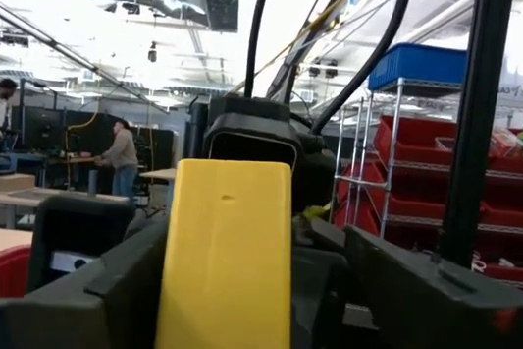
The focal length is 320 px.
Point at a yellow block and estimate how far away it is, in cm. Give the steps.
Position in the image: (226, 276)
Edge pixels: (166, 254), (289, 256)
Size in pixels = sqrt((289 - 166)**2 + (256 - 254)**2) = 123 px
True size ~ 3.2 cm
Distance from the camera = focal length * true size / size in pixels = 320 * 3.2 / 123 = 8.3 cm
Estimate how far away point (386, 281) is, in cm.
8.4
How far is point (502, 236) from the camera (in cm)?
193.0
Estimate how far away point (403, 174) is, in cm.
194.0
